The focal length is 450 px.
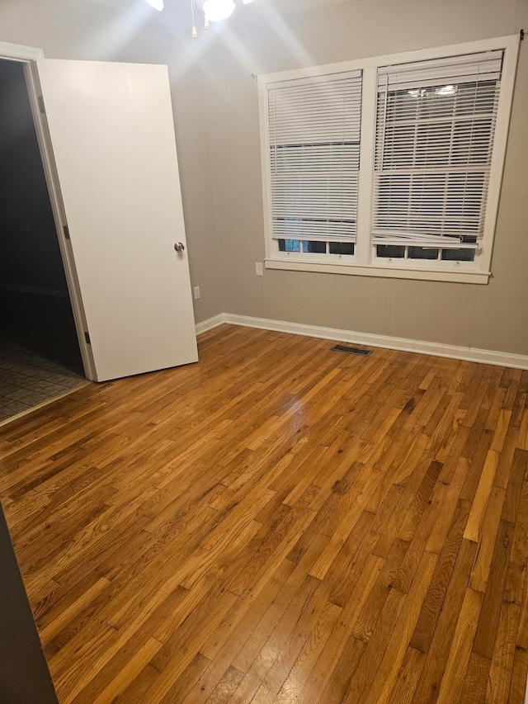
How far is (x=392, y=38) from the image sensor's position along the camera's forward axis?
328 centimetres

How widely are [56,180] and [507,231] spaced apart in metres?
3.18

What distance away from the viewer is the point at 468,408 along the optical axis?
2.95 m

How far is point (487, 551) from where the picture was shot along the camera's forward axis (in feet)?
6.09

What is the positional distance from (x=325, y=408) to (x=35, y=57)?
9.45 ft

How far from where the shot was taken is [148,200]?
11.0 ft

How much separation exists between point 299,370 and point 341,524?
5.63 feet

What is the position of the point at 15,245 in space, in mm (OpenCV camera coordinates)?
(-3394, -1452, 6199)

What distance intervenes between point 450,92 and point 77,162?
2634 millimetres

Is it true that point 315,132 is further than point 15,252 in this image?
No

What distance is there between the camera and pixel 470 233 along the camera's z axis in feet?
11.2

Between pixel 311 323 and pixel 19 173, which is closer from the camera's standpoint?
pixel 311 323

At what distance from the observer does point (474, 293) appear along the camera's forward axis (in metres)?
3.50

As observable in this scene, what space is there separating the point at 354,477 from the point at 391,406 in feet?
2.70

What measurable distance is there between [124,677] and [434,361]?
3.05 m

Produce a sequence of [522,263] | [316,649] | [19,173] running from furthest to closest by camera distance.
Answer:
[19,173] > [522,263] > [316,649]

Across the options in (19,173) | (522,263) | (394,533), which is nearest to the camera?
(394,533)

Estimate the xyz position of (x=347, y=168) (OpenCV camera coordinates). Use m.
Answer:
(0.69, -1.51, 3.75)

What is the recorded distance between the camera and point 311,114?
378cm

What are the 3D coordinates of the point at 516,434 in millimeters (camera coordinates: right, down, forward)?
(1460, 478, 2631)

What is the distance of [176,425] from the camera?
2.90 m

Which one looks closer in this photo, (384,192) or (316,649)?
(316,649)

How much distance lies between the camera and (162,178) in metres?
3.37
